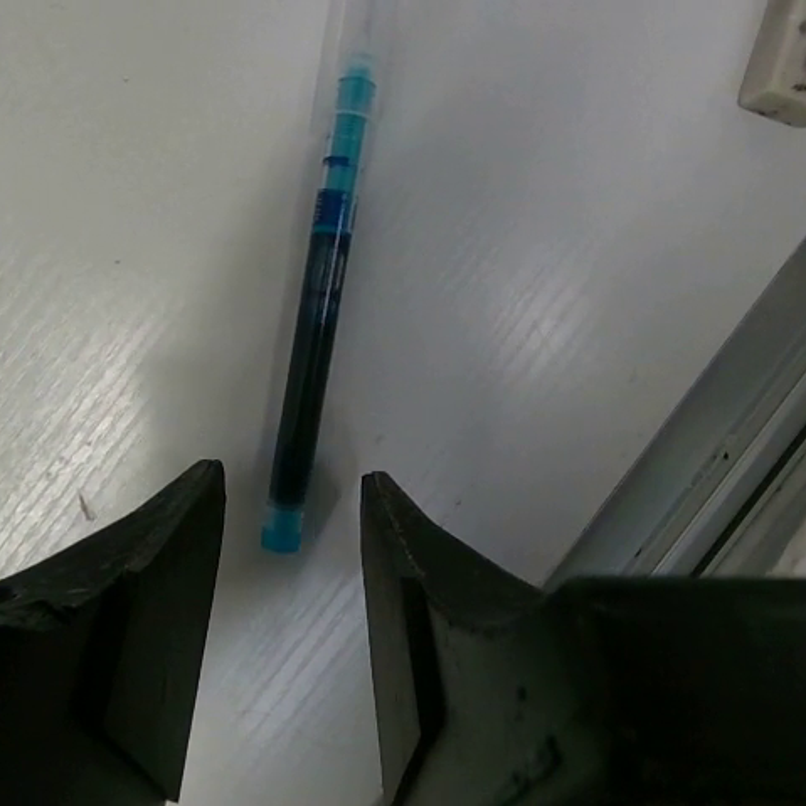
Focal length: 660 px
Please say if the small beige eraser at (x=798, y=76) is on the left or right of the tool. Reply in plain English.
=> Aligning the TCP with the small beige eraser at (x=798, y=76) requires a shift to the right.
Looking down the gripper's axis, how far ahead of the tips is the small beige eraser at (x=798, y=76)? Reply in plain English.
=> The forward distance from the fingertips along the approach axis to the small beige eraser at (x=798, y=76) is 3.1 in.
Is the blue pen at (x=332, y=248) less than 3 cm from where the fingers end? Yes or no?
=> no
